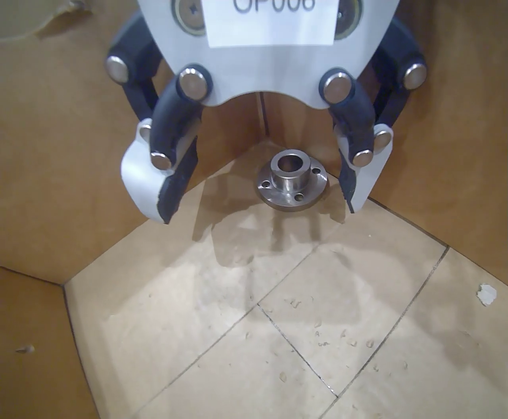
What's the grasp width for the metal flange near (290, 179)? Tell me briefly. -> Measured across, the metal flange near (290, 179) comes to 63 mm.
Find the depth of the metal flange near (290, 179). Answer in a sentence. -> The scene depth at the metal flange near (290, 179) is 162 mm.
